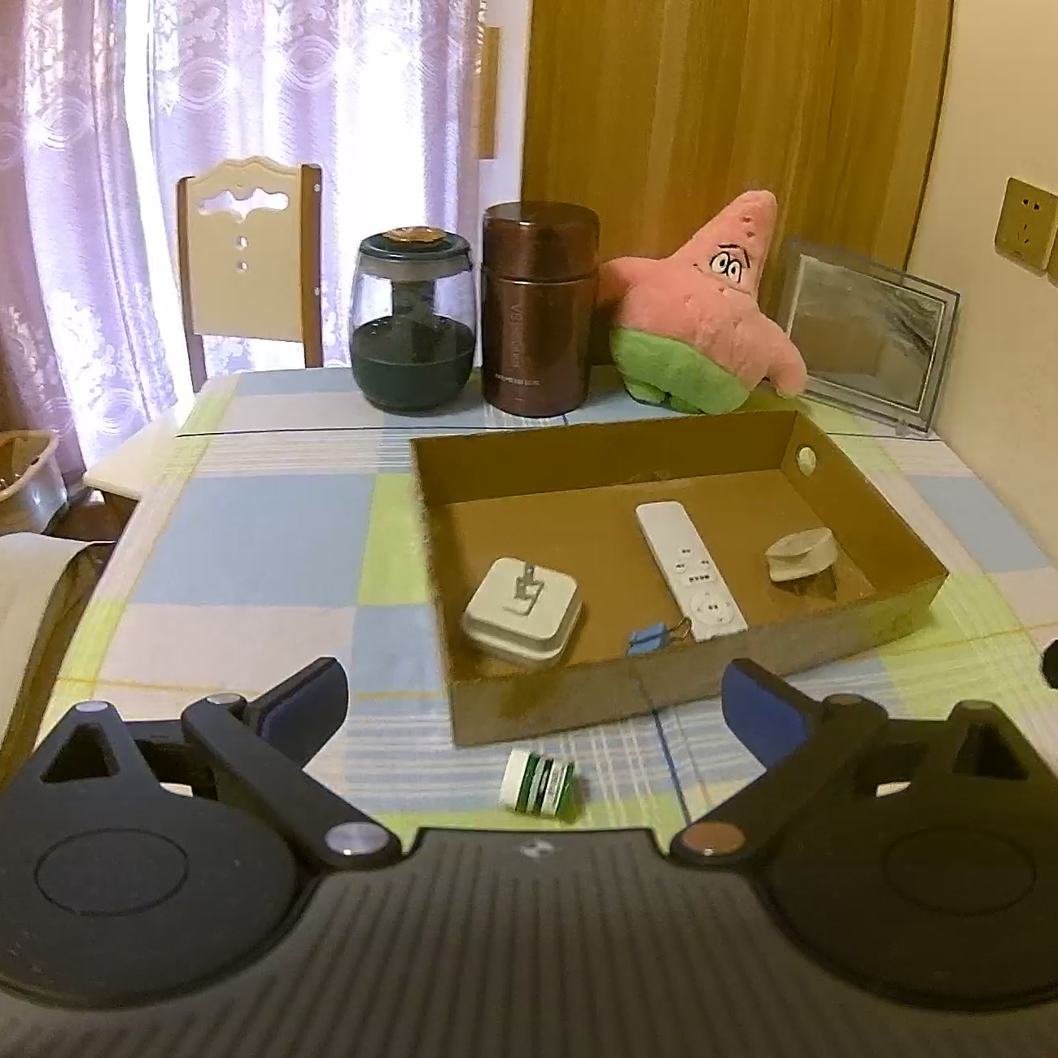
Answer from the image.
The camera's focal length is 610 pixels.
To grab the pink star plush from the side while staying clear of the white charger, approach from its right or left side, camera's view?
right
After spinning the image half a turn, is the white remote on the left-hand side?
yes
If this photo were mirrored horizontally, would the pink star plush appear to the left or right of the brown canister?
left
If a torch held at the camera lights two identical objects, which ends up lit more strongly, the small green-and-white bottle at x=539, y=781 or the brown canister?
the small green-and-white bottle
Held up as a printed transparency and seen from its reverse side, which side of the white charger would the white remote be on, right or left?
left
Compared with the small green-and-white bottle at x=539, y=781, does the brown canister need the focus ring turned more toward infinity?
yes
